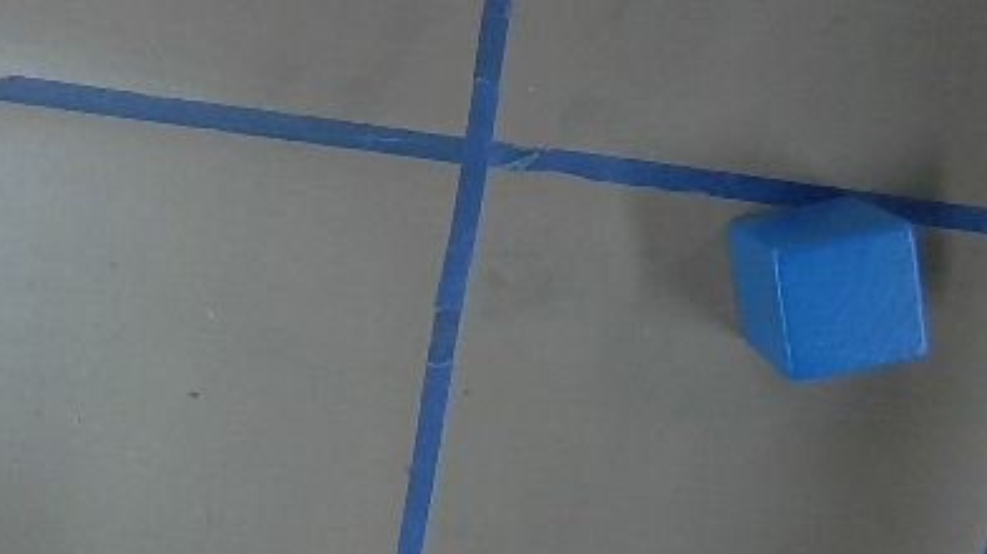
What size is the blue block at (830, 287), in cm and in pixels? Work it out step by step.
Actual size ≈ 6.5 cm
Edge pixels: (737, 304), (918, 272)
Size in pixels = sqrt((918 - 737)^2 + (304 - 272)^2) = 184 px
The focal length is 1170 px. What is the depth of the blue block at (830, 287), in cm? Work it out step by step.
Depth = focal length * actual size / size in pixels = 1170 * 6.5 / 184 = 41.3 cm
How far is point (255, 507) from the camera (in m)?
0.468
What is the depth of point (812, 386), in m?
0.460
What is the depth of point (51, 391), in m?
0.457
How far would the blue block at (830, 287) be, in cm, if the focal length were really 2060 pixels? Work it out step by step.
Depth = focal length * actual size / size in pixels = 2060 * 6.5 / 184 = 72.8 cm
